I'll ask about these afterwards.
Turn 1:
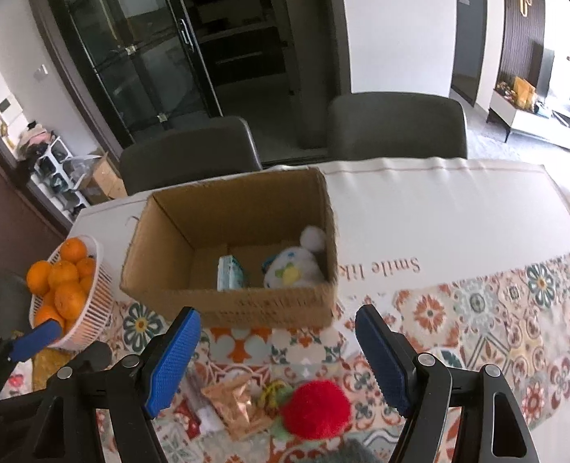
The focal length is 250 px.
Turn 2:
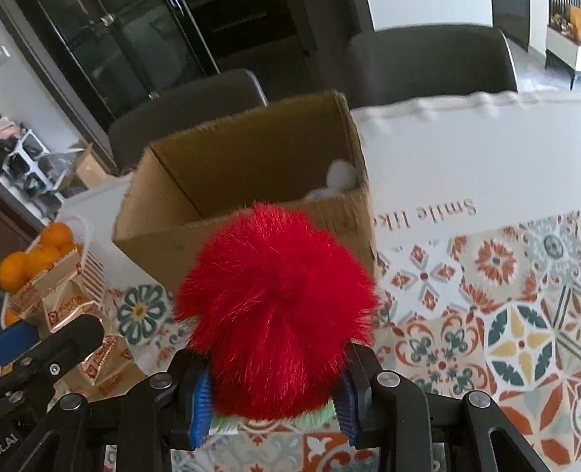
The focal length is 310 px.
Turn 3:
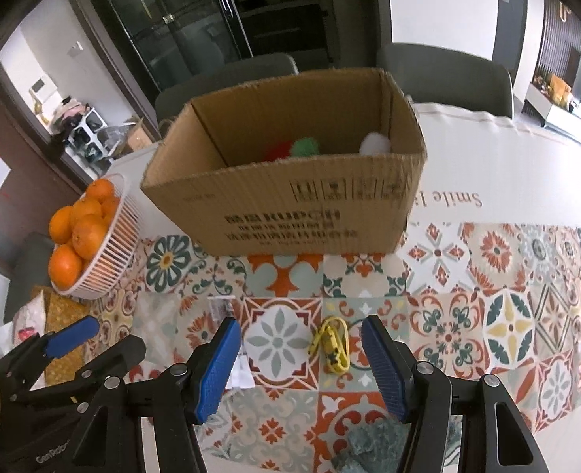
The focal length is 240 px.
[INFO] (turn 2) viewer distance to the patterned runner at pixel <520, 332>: 244 mm
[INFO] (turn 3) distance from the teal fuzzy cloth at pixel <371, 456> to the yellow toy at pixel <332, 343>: 118 mm
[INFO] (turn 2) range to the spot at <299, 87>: 2090 mm
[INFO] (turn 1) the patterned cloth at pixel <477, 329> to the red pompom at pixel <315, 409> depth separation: 65 mm
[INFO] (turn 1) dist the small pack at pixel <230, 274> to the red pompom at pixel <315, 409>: 200 mm
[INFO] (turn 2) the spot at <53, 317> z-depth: 117 mm
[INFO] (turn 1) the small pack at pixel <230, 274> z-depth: 327 mm
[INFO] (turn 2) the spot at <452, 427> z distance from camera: 62 mm
